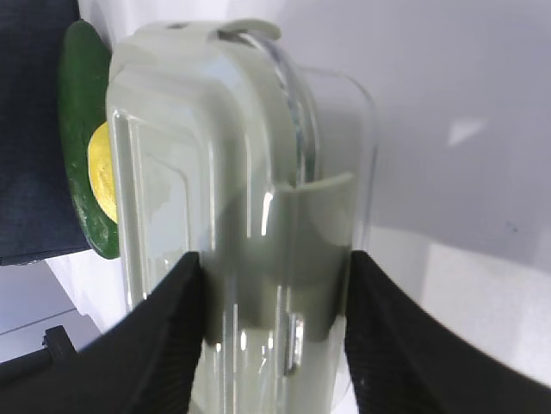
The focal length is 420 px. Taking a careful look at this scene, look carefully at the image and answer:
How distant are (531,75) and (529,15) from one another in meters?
0.01

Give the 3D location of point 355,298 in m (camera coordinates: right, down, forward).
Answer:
(0.018, 0.025, 0.097)

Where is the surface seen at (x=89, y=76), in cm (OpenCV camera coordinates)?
(-13.1, -8.0, 29.6)

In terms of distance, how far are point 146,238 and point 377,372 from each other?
93 mm

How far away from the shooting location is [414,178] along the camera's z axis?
0.13 meters

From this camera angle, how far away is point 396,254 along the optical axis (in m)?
0.14

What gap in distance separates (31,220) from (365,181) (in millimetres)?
309

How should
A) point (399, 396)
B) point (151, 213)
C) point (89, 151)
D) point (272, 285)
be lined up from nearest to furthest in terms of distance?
point (399, 396)
point (272, 285)
point (151, 213)
point (89, 151)

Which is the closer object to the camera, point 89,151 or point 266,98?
point 266,98

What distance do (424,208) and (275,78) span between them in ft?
0.21

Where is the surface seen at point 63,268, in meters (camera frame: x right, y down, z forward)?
(-0.322, 0.115, 0.639)

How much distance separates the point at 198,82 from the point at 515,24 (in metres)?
0.07

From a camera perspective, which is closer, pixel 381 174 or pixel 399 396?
pixel 399 396

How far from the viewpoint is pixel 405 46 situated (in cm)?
12.2

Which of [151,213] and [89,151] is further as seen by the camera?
[89,151]

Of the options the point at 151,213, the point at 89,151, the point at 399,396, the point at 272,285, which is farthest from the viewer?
the point at 89,151

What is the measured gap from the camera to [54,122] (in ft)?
1.07

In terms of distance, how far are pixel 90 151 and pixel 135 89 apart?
0.454ft

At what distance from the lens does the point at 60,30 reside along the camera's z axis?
0.33m

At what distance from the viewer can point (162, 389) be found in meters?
0.07

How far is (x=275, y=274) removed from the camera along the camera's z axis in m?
0.10

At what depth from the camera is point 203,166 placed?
0.10 m

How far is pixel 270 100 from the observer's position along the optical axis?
0.09m
